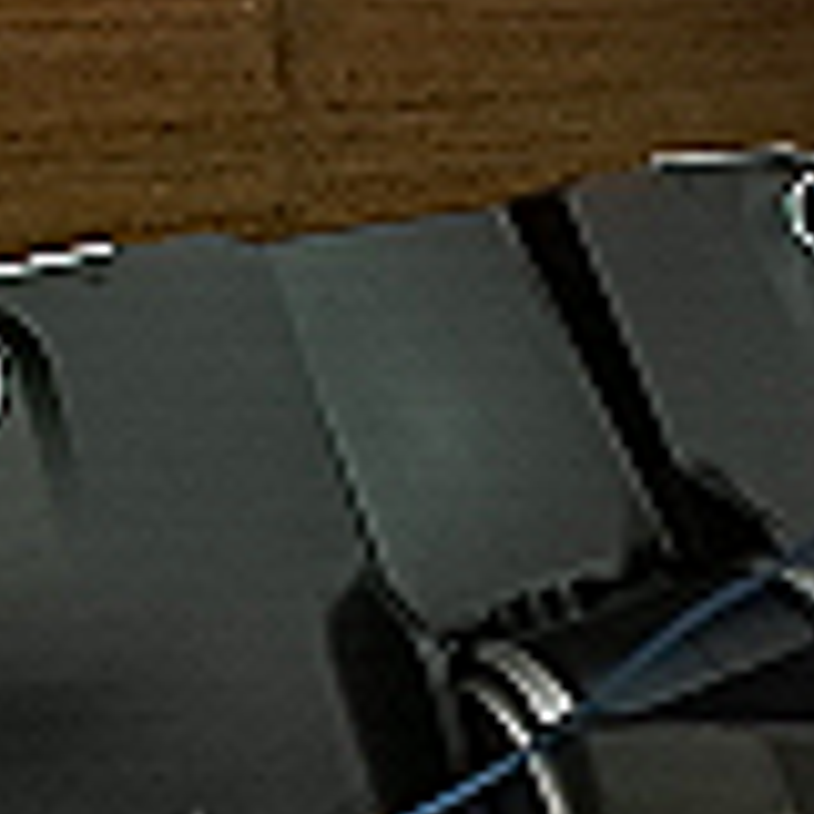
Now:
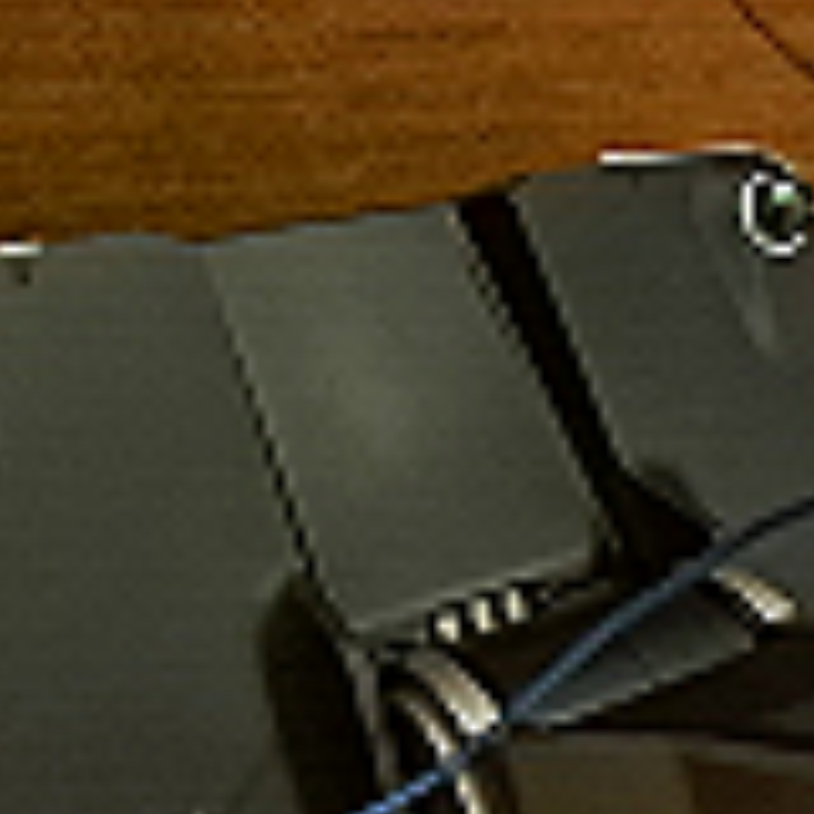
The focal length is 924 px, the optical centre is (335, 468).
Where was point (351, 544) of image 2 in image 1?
[414, 537]
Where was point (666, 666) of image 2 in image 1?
[734, 657]
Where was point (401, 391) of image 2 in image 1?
[459, 389]
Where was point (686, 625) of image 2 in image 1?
[749, 617]
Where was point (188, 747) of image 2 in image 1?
[263, 732]
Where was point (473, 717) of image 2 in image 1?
[545, 706]
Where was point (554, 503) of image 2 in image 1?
[609, 499]
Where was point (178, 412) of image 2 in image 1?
[248, 408]
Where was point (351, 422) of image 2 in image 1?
[410, 418]
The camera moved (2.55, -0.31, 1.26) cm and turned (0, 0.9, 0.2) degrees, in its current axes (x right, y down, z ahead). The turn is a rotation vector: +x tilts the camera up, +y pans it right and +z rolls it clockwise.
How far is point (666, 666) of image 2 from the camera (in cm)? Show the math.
Same point in image 1: (734, 657)
Lens distortion: small
With the camera's turn undone = (734, 657) rotated by (0, -0.9, -0.2) degrees = (718, 654)
Shift in x = 718 − 666 = 52 px
Pixels from centre = 718 − 335 = 383 px
Depth = (focal length × move right − pixels from centre × move ahead) ÷ shift = (924 × 2.55 − 383 × 1.26) ÷ 52 = (2356.2 − 482.58) ÷ 52 = 1873.62 ÷ 52 = 36.0 cm
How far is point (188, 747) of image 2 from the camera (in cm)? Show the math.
Same point in image 1: (263, 732)
Lens distortion: small
With the camera's turn undone = (263, 732) rotated by (0, -0.9, -0.2) degrees = (249, 733)
Shift in x = 249 − 188 = 61 px
Pixels from centre = 249 − 335 = -86 px
Depth = (focal length × move right − pixels from centre × move ahead) ÷ shift = (924 × 2.55 − (-86) × 1.26) ÷ 61 = (2356.2 − (-108.36)) ÷ 61 = 2464.56 ÷ 61 = 40.4 cm
